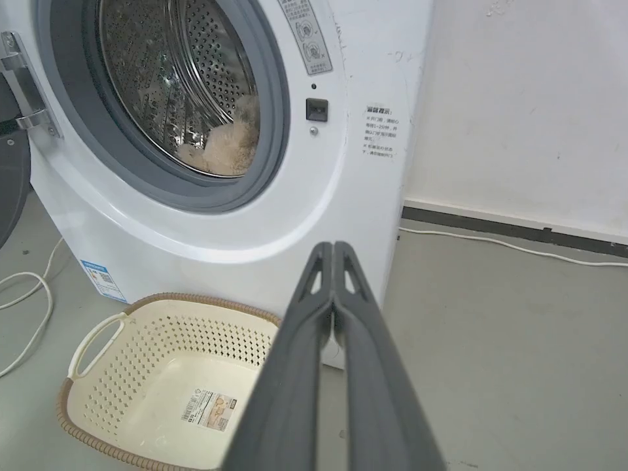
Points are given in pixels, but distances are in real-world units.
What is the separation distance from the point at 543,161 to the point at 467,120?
0.210 meters

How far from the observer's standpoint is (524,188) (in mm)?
793

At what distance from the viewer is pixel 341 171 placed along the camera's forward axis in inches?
13.14

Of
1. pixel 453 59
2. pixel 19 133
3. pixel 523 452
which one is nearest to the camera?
pixel 19 133

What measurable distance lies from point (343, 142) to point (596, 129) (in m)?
0.701

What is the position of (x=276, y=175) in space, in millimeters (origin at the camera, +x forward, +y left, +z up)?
(395, 47, 74)

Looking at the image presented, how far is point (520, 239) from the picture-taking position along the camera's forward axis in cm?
86.6

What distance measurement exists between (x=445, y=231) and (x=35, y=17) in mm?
925

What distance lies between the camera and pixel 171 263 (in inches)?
21.53

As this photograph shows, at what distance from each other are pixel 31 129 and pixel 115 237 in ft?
0.647

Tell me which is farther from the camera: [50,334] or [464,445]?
[50,334]

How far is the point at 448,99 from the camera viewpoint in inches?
28.77

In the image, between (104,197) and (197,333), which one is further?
(197,333)

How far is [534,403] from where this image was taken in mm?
552

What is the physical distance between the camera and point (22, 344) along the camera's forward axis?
66.8 centimetres

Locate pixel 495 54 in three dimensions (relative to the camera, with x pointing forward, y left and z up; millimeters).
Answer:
(650, -381, 382)

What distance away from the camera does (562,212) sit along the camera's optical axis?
795 millimetres
